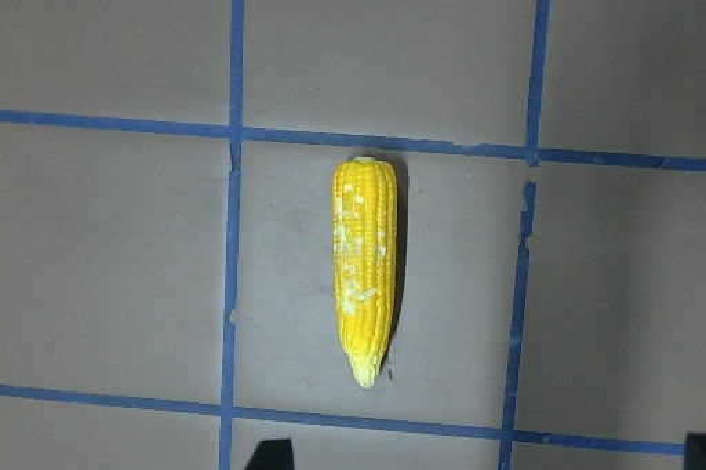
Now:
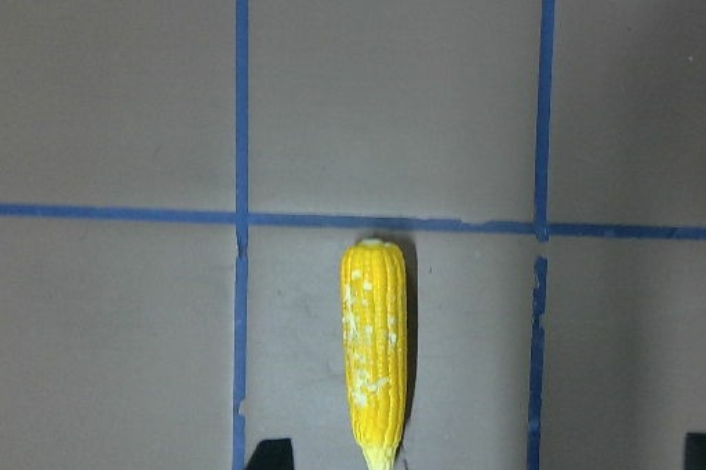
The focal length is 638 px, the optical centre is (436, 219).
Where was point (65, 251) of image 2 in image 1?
[59, 157]
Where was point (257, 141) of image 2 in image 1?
[252, 53]
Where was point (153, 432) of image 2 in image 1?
[146, 336]
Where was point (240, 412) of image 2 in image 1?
[231, 320]
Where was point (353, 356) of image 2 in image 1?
[343, 267]
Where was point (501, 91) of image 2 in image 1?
[499, 12]
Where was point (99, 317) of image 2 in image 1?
[93, 224]
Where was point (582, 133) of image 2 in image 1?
[578, 58]
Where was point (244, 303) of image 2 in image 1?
[237, 215]
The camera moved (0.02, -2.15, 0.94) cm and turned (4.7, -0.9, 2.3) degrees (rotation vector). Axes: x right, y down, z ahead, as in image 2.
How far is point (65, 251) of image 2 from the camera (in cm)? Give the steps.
Same point in image 1: (59, 157)
Lens distortion: small
Without the rotation = (59, 157) rotated by (-4.7, 0.9, -2.3) degrees = (73, 225)
Parallax in y = 225 − 251 = -26 px
Pixels from centre = 225 − 219 = 6 px
Depth = (focal length × move down − pixels from centre × move ahead) / parallax = (638 × (-2.15) − 6 × 0.94) / (-26) = (-1371.7 − 5.64) / (-26) = -1377.34 / (-26) = 53.0 cm
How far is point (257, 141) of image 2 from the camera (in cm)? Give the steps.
Same point in image 1: (252, 53)
Lens distortion: small
Without the rotation = (252, 53) rotated by (-4.7, 0.9, -2.3) degrees = (261, 116)
Parallax in y = 116 − 141 = -25 px
Pixels from centre = 116 − 219 = -103 px
Depth = (focal length × move down − pixels from centre × move ahead) / parallax = (638 × (-2.15) − (-103) × 0.94) / (-25) = (-1371.7 − (-96.82)) / (-25) = -1274.88 / (-25) = 51.0 cm
